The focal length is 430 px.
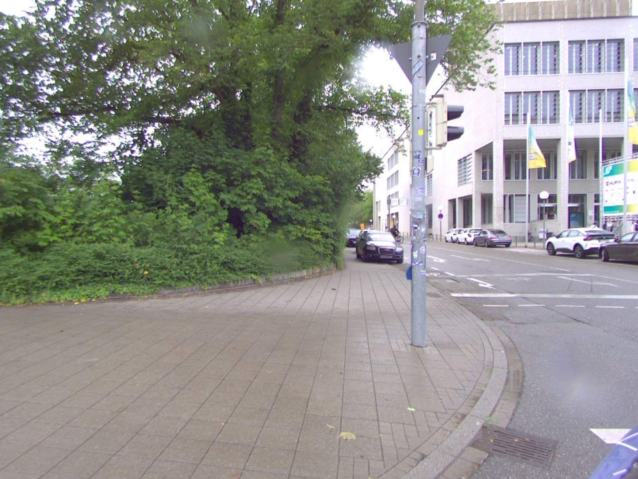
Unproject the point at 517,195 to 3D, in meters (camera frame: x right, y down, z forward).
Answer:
(19.73, -4.29, 45.19)

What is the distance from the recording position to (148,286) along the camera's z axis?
28.6 feet

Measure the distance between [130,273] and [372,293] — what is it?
213 inches

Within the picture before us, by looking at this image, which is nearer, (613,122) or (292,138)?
(292,138)

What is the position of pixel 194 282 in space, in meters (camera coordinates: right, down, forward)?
(-2.74, 0.90, 9.33)

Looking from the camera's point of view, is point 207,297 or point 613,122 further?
point 613,122

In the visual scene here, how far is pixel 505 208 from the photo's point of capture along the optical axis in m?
45.7

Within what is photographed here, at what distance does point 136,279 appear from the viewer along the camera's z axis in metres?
8.56

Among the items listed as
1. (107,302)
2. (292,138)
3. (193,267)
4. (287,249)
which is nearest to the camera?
(107,302)

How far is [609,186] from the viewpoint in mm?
28009

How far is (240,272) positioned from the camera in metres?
10.3

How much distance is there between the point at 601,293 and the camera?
34.4 ft

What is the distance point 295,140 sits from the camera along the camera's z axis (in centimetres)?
1539

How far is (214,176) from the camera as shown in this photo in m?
11.2

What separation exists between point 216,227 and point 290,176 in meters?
2.55

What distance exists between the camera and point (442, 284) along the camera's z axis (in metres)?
12.7

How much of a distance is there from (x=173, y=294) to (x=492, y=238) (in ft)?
102

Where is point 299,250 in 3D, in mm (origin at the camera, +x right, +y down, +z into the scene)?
(-596, 298, 12717)

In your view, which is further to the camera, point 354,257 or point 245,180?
point 354,257

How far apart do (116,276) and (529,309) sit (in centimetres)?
817

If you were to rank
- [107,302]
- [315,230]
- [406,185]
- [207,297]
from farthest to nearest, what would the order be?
[406,185] → [315,230] → [207,297] → [107,302]

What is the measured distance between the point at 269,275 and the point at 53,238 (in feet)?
16.6

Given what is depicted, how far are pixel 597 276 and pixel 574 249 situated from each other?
11.9m
